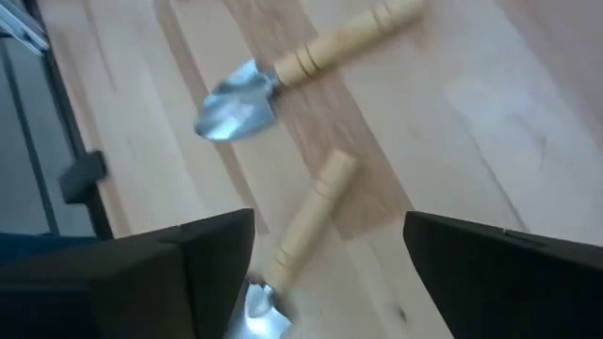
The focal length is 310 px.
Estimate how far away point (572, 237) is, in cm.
13.7
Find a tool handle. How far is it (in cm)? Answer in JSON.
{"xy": [306, 225], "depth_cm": 18.5}
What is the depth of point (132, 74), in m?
0.245
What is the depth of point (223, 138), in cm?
20.7
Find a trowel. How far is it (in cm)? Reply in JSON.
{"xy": [236, 114], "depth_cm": 20.3}
